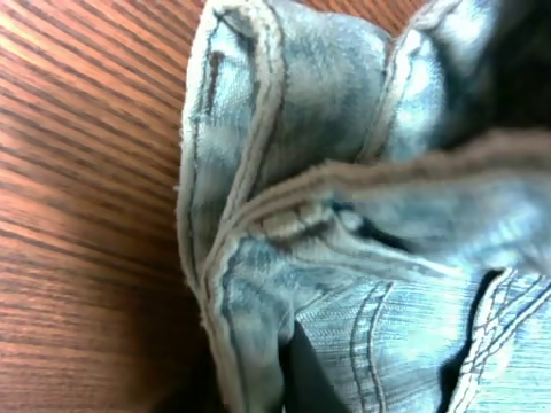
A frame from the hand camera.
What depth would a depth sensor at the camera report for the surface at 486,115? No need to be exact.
10 cm
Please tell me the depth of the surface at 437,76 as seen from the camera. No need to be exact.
9 cm
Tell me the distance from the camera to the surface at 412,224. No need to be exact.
9 cm
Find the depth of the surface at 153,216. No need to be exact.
8 cm
